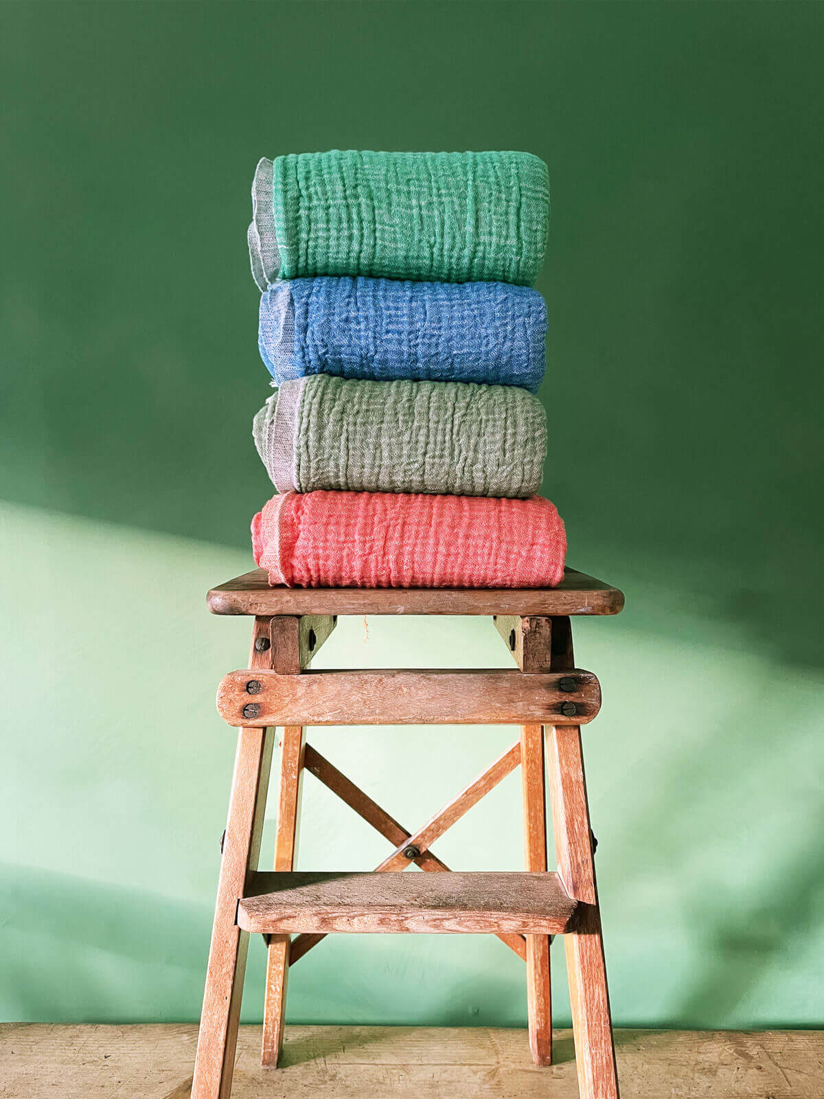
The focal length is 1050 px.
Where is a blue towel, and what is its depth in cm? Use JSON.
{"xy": [404, 330], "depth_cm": 95.2}
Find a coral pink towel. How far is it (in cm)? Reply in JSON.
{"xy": [408, 540], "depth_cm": 92.5}
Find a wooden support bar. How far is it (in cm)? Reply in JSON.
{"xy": [406, 698], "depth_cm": 94.7}
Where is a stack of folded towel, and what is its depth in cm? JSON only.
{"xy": [404, 369], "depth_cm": 96.7}
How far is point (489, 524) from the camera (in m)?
0.936
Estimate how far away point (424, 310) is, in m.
0.956
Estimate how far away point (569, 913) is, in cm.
91.4
